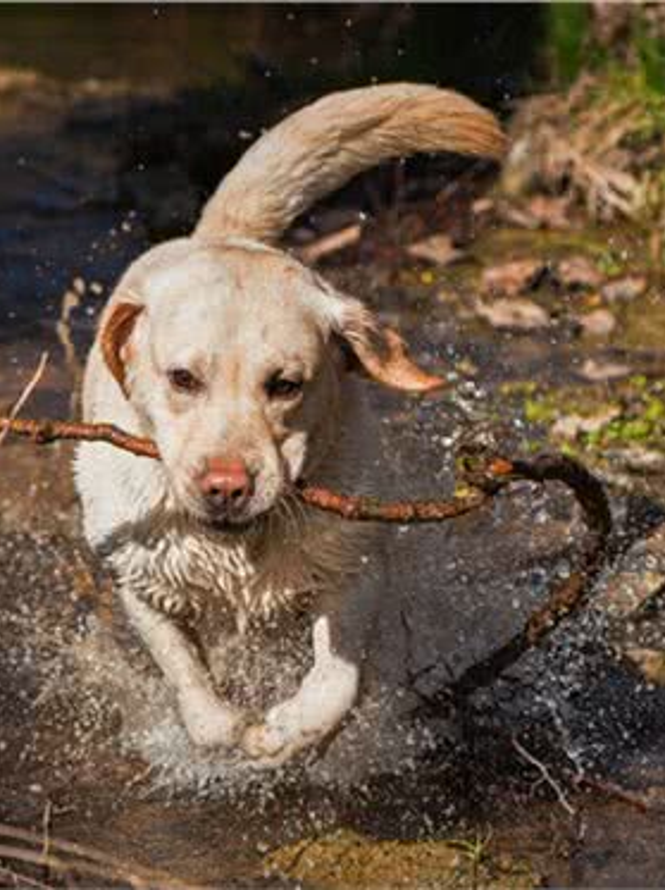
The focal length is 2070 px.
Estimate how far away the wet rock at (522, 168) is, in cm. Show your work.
Opposite edges: (526, 134), (515, 196)
True size ≈ 32.6 cm
Apparent size = sqrt((526 - 515)^2 + (196 - 134)^2) = 63 px
Distance from the camera = focal length * true size / apparent size = 2070 * 32.6 / 63 = 1071.1 cm
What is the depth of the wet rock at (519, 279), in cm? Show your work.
Opposite edges: (480, 278), (549, 269)
True size ≈ 32.0 cm
Apparent size = sqrt((549 - 480)^2 + (278 - 269)^2) = 70 px
Distance from the camera = focal length * true size / apparent size = 2070 * 32.0 / 70 = 946.3 cm
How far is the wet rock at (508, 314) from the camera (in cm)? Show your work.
Opposite edges: (476, 312), (551, 315)
True size ≈ 33.3 cm
Apparent size = sqrt((551 - 476)^2 + (315 - 312)^2) = 75 px
Distance from the camera = focal length * true size / apparent size = 2070 * 33.3 / 75 = 919.1 cm
